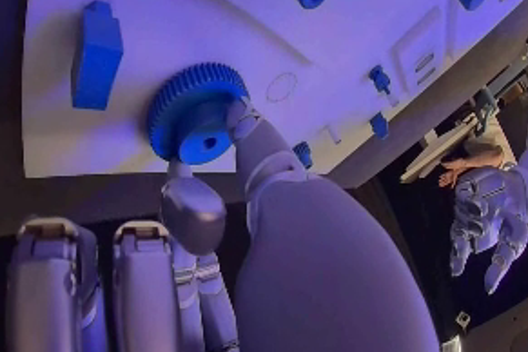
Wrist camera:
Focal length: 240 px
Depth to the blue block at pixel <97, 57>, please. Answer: Close to 6 centimetres.
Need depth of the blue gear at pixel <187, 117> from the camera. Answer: I'd estimate 11 centimetres.
